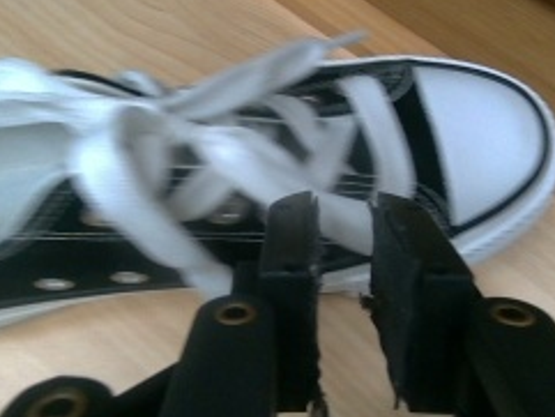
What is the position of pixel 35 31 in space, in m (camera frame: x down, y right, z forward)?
(-0.082, -0.111, 0.234)

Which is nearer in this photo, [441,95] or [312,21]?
[441,95]

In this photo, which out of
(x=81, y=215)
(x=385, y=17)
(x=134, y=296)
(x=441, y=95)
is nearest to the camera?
(x=81, y=215)

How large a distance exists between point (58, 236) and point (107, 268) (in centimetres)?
1.7

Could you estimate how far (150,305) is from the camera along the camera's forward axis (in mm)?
188

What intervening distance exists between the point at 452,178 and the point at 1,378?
0.171 m

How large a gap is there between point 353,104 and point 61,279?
104mm

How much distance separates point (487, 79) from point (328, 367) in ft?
0.376

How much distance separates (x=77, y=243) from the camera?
14.7 cm

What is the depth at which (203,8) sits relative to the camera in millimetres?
238

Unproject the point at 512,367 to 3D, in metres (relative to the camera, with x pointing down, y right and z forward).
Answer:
(0.019, 0.028, 0.059)

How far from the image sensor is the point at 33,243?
0.483ft

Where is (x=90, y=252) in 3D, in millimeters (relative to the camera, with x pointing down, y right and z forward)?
(13, -54, 148)

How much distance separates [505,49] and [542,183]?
0.306ft

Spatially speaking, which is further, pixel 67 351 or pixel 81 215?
pixel 67 351

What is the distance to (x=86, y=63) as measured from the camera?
22.7 cm

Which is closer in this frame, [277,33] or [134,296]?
[134,296]

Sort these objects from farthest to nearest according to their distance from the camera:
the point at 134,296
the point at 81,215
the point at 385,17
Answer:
the point at 385,17
the point at 134,296
the point at 81,215

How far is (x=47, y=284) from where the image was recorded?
154mm

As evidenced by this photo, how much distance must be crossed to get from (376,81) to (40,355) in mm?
152

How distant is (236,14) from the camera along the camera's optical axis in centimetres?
23.6

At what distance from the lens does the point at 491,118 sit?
164mm

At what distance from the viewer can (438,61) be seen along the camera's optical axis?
17.0 cm
